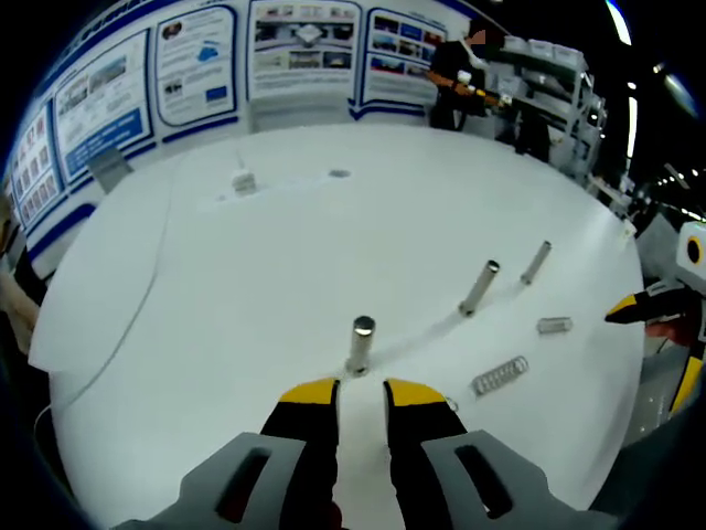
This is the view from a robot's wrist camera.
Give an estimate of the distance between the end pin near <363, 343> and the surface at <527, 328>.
roughly 18.1cm
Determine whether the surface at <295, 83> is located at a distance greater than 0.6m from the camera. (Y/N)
Y
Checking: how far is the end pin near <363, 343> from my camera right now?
I'd estimate 12.1cm.
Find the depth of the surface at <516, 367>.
Close to 14.8cm.
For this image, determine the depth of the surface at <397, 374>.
Roughly 15.5cm.
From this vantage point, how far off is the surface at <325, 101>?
78.3cm or so.
